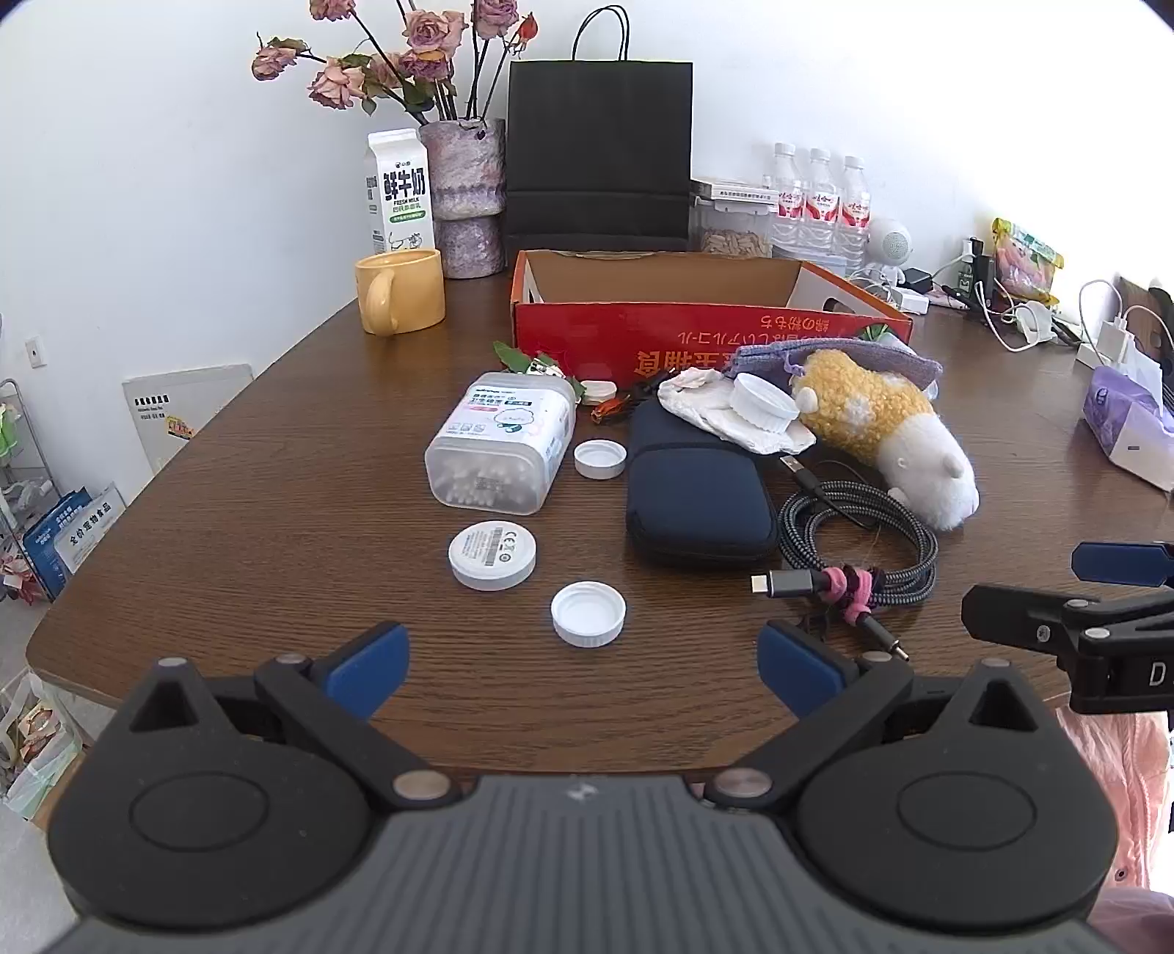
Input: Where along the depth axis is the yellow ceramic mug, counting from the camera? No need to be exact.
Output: 20in
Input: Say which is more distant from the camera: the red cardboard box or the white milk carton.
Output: The white milk carton
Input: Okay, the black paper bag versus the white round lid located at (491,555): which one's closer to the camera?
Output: The white round lid
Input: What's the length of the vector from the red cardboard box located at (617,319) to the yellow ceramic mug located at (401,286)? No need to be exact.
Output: 10in
